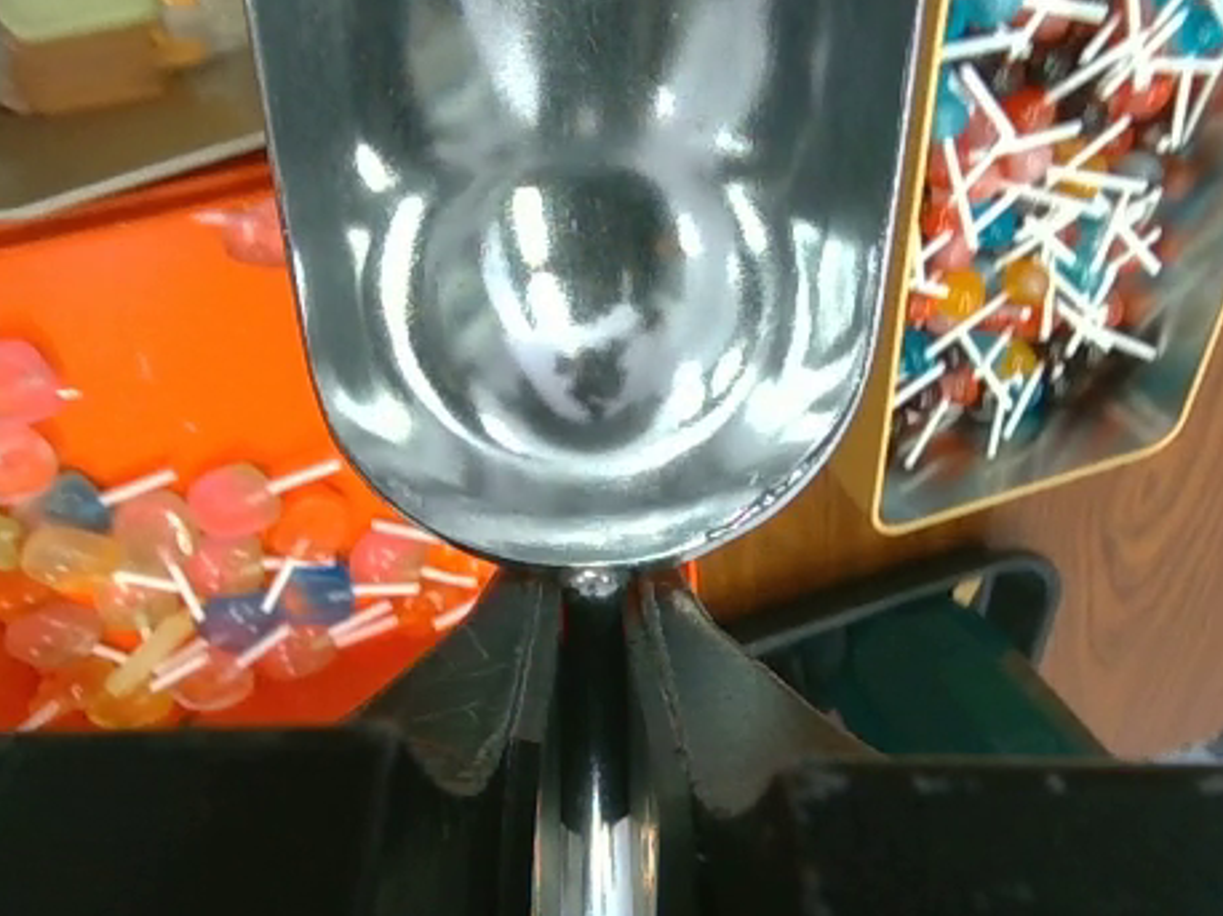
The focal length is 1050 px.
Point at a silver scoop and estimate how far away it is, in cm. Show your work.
Location: (588, 17)
Edges: (276, 169), (898, 169)
Apparent size = 898 - 276 = 622 px
Real size ≈ 5.9 cm
Depth = focal length * real size / apparent size = 1050 * 5.9 / 622 = 10.0 cm
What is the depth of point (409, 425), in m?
0.107
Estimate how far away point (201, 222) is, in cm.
23.9
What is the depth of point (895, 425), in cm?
33.7
